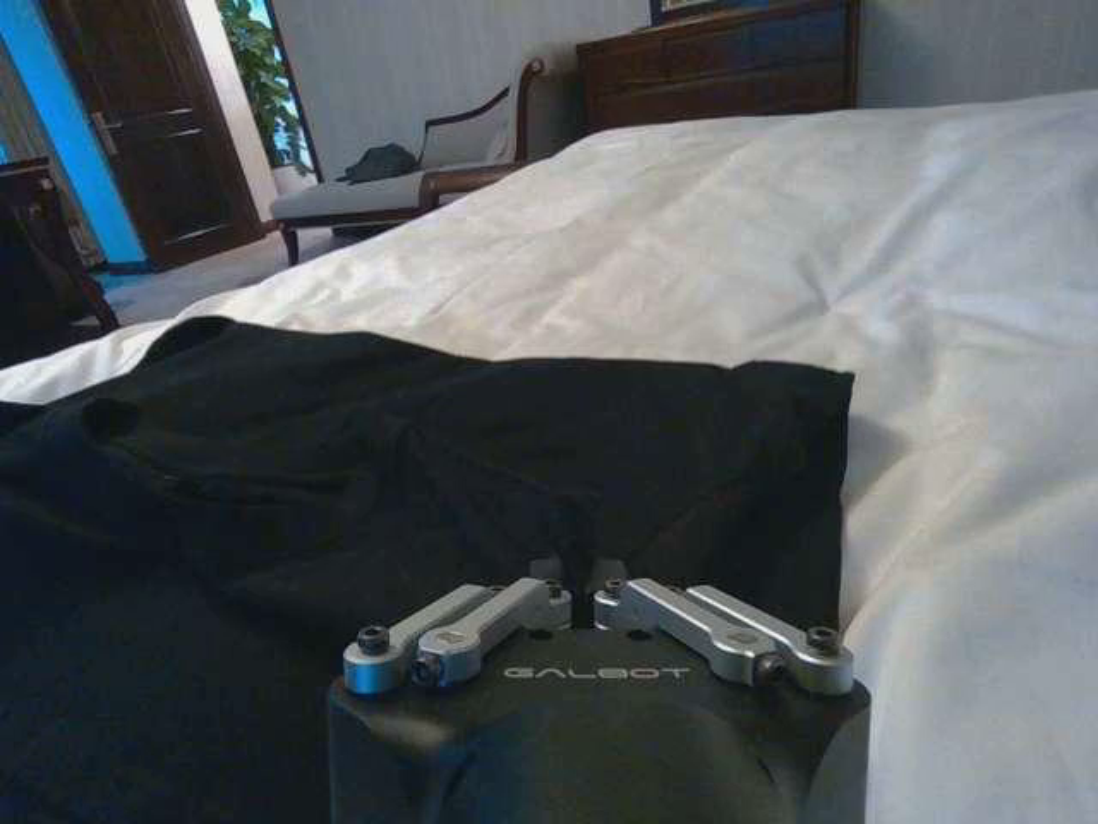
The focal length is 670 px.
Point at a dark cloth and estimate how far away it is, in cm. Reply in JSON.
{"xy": [383, 162], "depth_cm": 382.7}
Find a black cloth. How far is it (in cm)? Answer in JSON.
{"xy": [265, 493], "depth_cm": 30.2}
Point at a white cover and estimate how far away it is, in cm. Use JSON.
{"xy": [913, 249], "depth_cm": 55.7}
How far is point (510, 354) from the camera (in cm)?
51.8
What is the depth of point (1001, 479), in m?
0.286
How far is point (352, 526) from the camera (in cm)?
28.8
